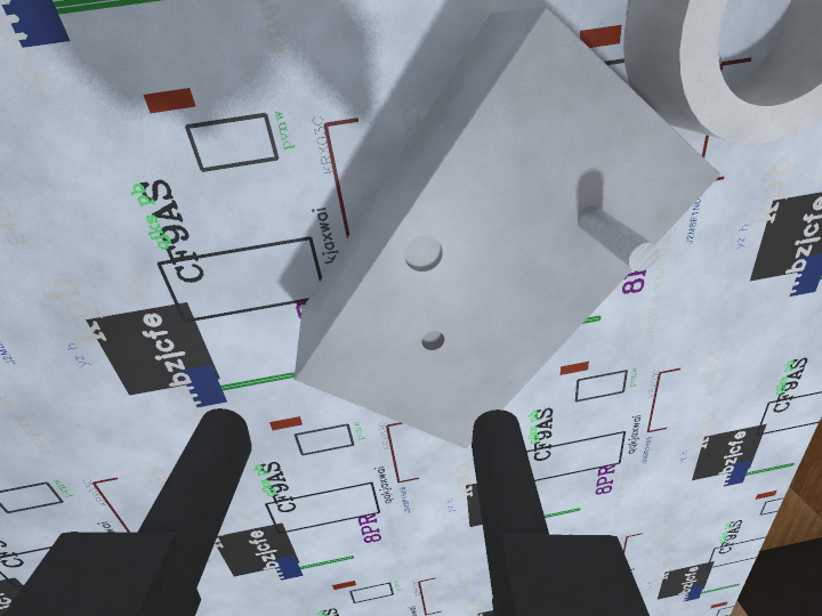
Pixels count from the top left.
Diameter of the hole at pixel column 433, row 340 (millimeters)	12
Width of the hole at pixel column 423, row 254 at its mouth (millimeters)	18
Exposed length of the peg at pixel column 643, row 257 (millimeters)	45
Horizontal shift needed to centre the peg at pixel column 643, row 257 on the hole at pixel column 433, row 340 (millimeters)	97
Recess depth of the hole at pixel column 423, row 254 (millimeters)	4
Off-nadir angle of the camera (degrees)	31
